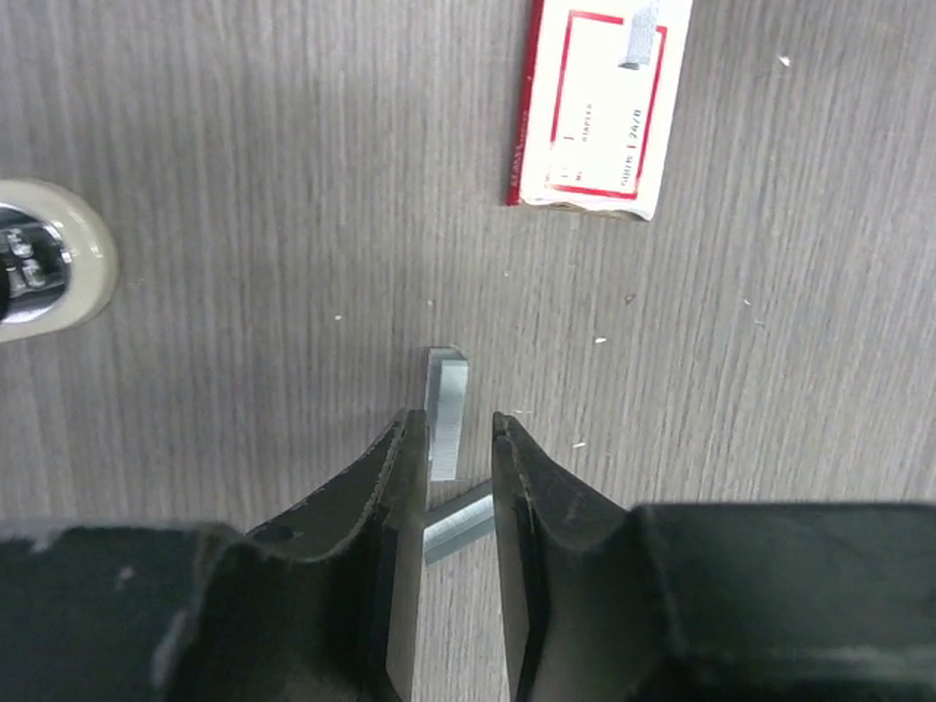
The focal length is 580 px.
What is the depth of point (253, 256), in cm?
15.1
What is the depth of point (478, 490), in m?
0.181
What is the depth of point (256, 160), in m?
0.145
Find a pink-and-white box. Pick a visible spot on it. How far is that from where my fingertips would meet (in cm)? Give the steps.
Where the fingertips would meet: at (456, 424), depth ≈ 14.9 cm
Pink-and-white box: at (595, 108), depth ≈ 14.5 cm
Ahead = object depth - fingertip depth = 14.5 - 14.9 = -0.4 cm
Right of the fingertips ≈ 3.5 cm
Down from the fingertips ≈ -8.0 cm
Straight-line distance = √(ahead² + right² + down²) = √((-0.4)² + 3.5² + (-8.0)²) = 8.7 cm
